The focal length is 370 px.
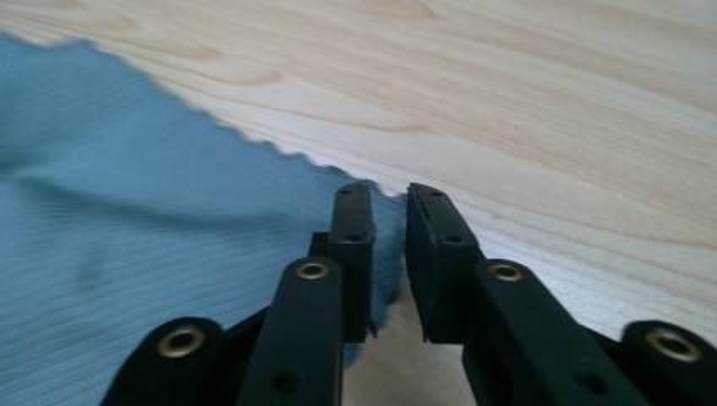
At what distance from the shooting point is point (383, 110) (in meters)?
0.145

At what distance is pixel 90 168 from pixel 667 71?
0.221 m

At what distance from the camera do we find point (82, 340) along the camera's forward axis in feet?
0.297

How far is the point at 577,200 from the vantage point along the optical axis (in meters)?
0.126

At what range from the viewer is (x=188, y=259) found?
3.94 inches

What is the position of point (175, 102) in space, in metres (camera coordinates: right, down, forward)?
(-0.072, -0.040, 0.145)

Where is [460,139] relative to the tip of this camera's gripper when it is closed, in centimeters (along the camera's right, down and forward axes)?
(3.0, -3.0, 2.6)

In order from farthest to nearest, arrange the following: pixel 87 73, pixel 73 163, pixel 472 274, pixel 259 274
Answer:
1. pixel 87 73
2. pixel 73 163
3. pixel 259 274
4. pixel 472 274

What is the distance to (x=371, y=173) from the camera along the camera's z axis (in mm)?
133

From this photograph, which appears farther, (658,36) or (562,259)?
(658,36)

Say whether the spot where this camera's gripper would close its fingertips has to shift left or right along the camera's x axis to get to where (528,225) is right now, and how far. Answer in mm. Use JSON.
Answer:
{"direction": "right", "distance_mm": 48}

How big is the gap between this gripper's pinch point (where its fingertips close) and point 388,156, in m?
0.033

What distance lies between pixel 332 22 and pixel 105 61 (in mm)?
99

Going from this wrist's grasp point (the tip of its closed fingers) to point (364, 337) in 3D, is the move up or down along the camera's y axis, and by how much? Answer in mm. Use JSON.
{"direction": "down", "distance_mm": 22}

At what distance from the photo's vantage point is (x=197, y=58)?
16.1cm

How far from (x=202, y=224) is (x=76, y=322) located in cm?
3.8

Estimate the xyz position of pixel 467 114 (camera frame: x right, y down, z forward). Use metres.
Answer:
(0.043, -0.035, 0.143)

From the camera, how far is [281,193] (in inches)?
4.42

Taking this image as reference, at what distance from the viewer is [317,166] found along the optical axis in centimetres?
12.6

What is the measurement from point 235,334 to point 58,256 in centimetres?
7.3

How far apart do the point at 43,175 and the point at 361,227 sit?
109 millimetres

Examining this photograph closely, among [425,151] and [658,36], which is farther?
[658,36]

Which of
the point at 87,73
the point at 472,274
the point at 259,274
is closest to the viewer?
the point at 472,274

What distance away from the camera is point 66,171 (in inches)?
4.66

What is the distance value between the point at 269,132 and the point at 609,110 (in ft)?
0.435

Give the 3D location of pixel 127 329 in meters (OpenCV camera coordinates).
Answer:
(-0.058, 0.032, 0.092)

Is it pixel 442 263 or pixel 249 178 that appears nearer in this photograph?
pixel 442 263
